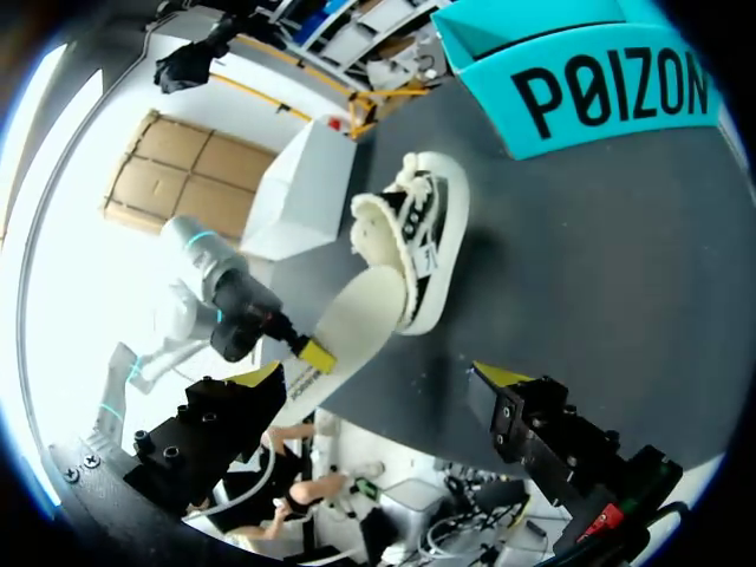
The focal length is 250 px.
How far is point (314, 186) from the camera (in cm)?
51.4
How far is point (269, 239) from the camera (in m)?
0.588
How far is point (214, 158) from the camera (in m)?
1.253
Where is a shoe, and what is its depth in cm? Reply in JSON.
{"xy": [408, 229], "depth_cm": 26.6}
